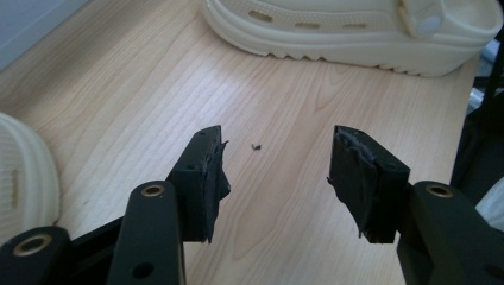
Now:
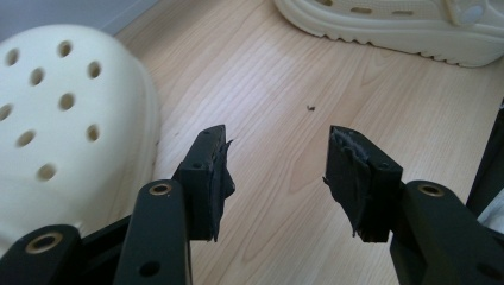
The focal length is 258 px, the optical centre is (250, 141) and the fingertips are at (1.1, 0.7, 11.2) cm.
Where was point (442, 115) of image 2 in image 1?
[406, 137]
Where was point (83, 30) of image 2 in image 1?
out of view
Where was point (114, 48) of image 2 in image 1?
out of view
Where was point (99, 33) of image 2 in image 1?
out of view
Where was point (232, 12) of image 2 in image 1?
[156, 33]
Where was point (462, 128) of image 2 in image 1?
[428, 149]
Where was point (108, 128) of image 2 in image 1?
out of view
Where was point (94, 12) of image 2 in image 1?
out of view
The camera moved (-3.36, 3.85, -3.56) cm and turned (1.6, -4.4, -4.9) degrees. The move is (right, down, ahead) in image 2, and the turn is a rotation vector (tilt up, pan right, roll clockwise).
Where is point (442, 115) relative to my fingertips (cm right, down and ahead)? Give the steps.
Same point in image 1: (406, 137)
Lens distortion: small
Corrected for the turn = (406, 137) rotated by (-1.6, 4.4, 4.9) degrees = (434, 159)
Parallax in y = 159 − 115 = 44 px
Pixels from centre = 159 − 141 = 18 px
Depth = (focal length × move down − pixels from centre × move ahead) / parallax = (258 × 3.85 − 18 × (-3.56)) / 44 = (993.3 − (-64.08)) / 44 = 1057.38 / 44 = 24.0 cm
Right of the camera ≈ 18.0 cm
Down from the camera ≈ -2.5 cm
From the fingertips = (right, down, depth) − fingertips = (18.0, -2.5, 24.0) − (1.1, 0.7, 11.2) = (16.9, -3.2, 12.8) cm
Between the fingers? no
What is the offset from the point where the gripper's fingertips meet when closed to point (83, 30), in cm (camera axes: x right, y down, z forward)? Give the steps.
Same point in image 1: out of view, so can't triangulate
Estimated depth ≈ 14.1 cm
Right of the camera ≈ -9.2 cm
Down from the camera ≈ -6.2 cm
From the fingertips = (right, down, depth) − fingertips = (-9.2, -6.2, 14.1) − (1.1, 0.7, 11.2) = (-10.3, -6.9, 2.9) cm
Between the fingers? no
